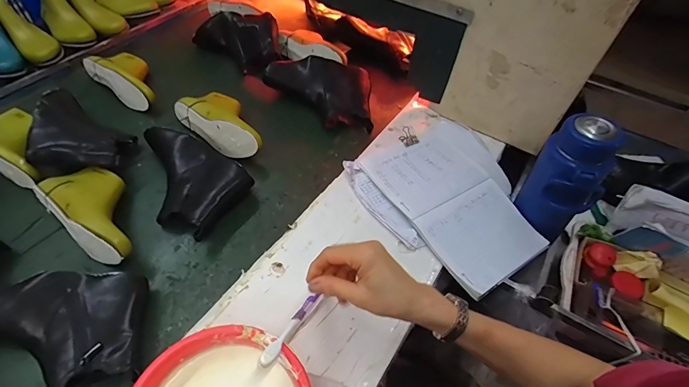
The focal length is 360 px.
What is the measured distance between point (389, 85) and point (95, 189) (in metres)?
0.674

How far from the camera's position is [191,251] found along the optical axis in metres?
0.593

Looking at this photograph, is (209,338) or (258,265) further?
(258,265)

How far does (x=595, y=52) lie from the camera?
1.856 feet

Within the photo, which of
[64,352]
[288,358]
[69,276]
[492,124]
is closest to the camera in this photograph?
[288,358]

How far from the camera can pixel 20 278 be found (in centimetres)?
54.6

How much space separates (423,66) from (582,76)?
294mm

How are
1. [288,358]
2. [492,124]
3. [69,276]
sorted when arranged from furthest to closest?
[492,124] > [69,276] > [288,358]

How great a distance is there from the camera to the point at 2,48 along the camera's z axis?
0.808 meters

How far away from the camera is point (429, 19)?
2.229 feet

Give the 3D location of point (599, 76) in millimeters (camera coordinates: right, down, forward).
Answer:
(1613, -739, 2256)

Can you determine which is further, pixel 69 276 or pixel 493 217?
pixel 493 217

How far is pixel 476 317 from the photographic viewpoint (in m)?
0.397

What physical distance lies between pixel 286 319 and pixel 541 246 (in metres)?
0.458

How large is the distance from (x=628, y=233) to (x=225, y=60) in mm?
968

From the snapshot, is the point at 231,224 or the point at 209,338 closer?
the point at 209,338

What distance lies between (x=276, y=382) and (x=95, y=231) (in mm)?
348

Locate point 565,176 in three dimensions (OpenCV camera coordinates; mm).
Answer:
(345, -27, 557)

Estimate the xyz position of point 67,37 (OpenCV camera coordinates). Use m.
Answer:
(-0.680, -0.382, 0.875)

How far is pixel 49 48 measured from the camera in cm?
84.8

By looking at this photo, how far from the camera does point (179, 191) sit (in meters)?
0.619

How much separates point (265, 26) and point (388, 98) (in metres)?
0.365

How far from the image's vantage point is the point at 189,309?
0.534 metres
